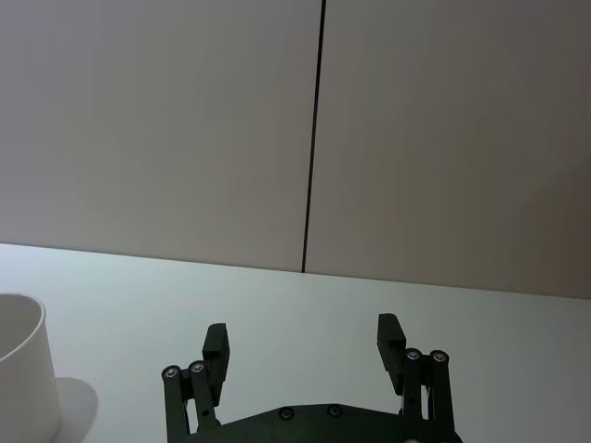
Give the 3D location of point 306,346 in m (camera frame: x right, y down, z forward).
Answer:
(0.013, 0.153, 0.443)

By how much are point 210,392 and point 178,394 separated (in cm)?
1.2

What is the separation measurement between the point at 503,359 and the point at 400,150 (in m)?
0.291

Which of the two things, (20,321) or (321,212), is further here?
(321,212)

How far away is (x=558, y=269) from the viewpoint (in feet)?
1.770

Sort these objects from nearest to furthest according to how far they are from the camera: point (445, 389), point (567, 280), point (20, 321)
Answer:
point (445, 389)
point (20, 321)
point (567, 280)

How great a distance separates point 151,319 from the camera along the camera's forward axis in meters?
0.460

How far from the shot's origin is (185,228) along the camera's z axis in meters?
0.565

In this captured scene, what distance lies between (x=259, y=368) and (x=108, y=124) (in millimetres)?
381

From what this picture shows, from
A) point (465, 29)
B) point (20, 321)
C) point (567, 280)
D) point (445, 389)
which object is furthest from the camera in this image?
point (567, 280)

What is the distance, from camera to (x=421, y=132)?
0.471 metres

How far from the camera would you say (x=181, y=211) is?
55.3 centimetres

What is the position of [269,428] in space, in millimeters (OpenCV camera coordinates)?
(-8, 59, 103)

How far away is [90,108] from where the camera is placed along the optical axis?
0.493 m

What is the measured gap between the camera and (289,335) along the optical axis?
1.501 ft

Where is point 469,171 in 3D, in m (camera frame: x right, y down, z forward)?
(0.234, -0.067, 0.486)

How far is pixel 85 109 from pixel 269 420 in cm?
52.2

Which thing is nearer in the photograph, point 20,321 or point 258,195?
point 20,321

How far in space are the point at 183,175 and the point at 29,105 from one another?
0.226m

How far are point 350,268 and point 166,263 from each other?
0.930ft

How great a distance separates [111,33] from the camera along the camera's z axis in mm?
448

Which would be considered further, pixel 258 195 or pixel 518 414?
pixel 258 195

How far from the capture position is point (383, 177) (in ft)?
1.646
